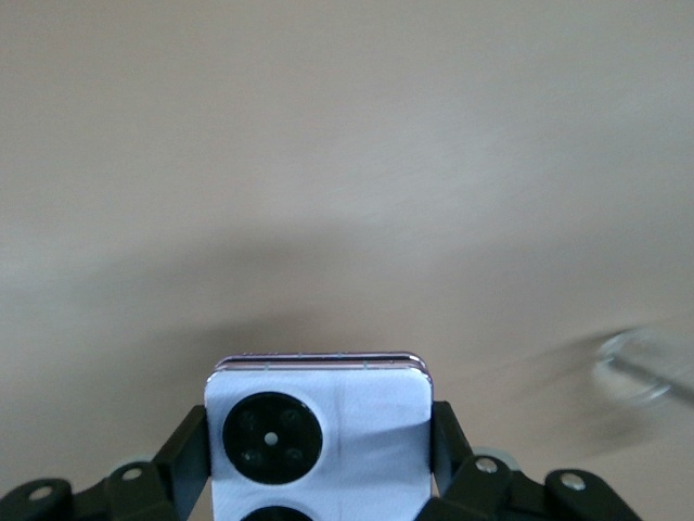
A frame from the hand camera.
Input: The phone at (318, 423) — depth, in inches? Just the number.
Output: 5.2
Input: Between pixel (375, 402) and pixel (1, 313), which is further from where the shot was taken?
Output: pixel (1, 313)
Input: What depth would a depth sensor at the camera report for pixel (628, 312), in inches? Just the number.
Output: 13.4
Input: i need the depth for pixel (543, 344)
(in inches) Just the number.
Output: 13.4
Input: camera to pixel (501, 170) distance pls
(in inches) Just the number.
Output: 12.9
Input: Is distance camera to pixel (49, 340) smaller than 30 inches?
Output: Yes.
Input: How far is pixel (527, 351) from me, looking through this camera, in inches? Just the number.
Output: 13.4
